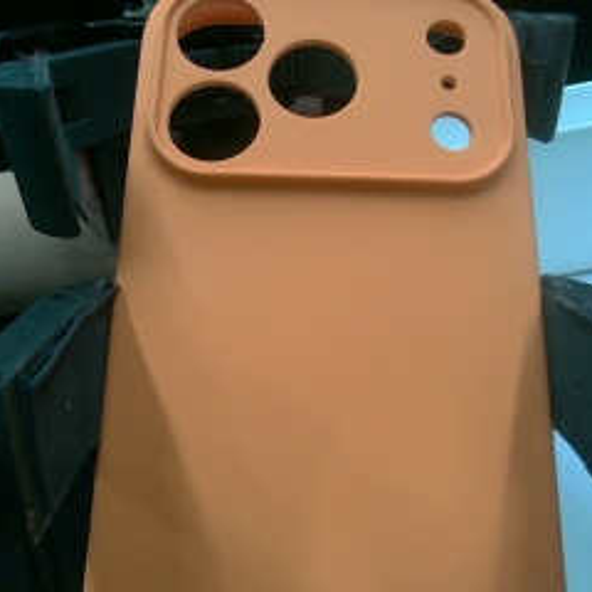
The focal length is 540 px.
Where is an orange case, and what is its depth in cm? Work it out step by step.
Pixel: (326, 452)
Edges: (119, 296), (538, 296)
Span in the image = 538 - 119 = 419 px
Actual span ~ 6.4 cm
Distance from the camera = focal length * actual span / span in the image = 540 * 6.4 / 419 = 8.2 cm
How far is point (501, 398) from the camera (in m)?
0.079
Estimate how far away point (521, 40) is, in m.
0.111
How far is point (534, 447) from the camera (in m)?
0.078
